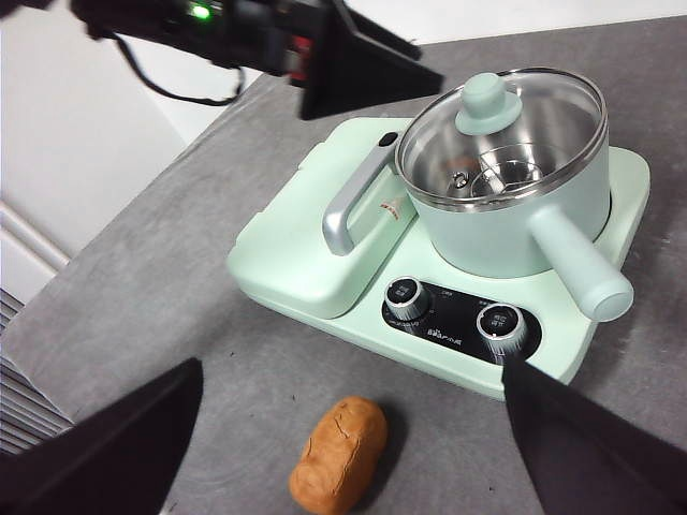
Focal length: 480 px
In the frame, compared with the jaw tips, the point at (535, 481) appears lower.
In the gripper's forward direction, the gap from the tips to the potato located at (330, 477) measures 16.7 cm.
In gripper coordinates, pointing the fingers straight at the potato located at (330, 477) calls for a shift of 1.7 cm to the left and 20.7 cm down.
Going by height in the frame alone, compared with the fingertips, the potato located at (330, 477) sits lower.
